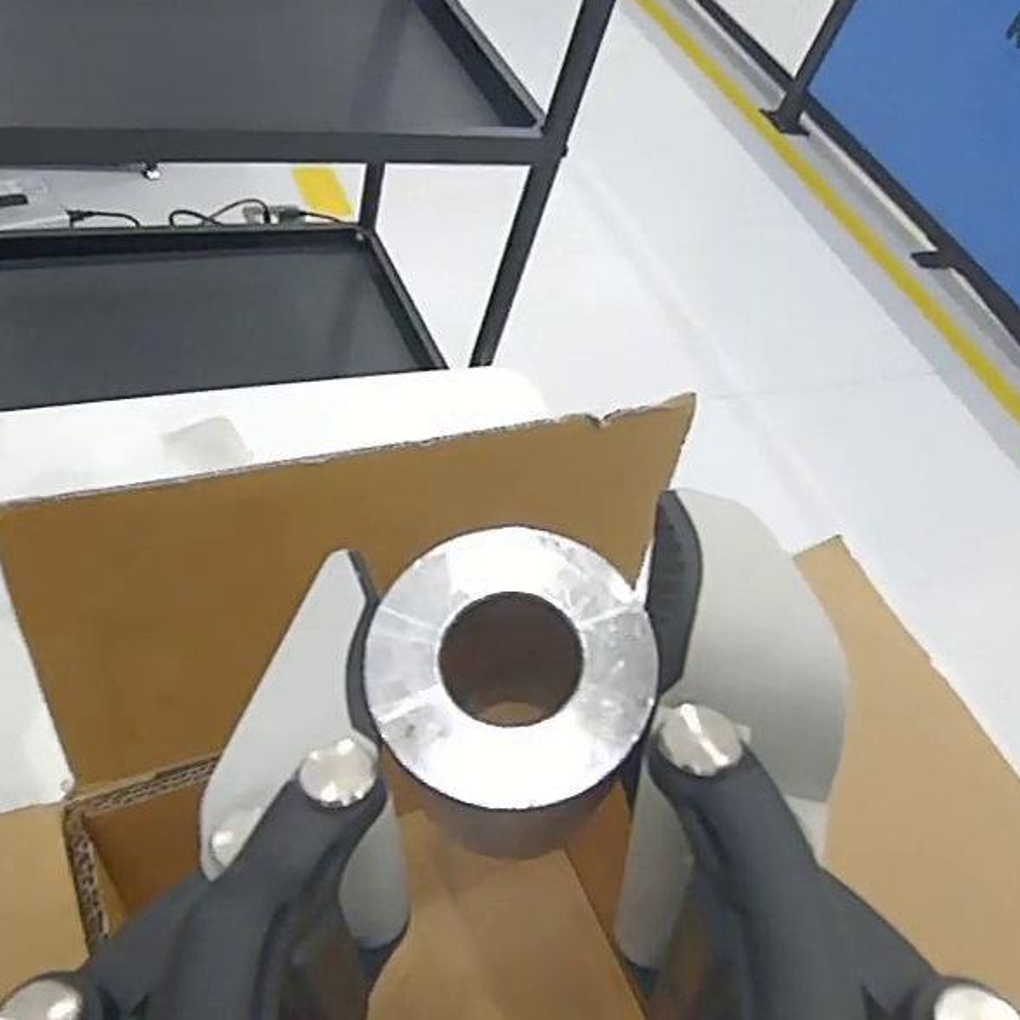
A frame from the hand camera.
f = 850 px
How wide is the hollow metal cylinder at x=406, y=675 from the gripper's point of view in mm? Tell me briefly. 36 mm or so.
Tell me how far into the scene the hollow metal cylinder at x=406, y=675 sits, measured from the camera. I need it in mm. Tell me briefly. The hollow metal cylinder at x=406, y=675 sits about 105 mm away.
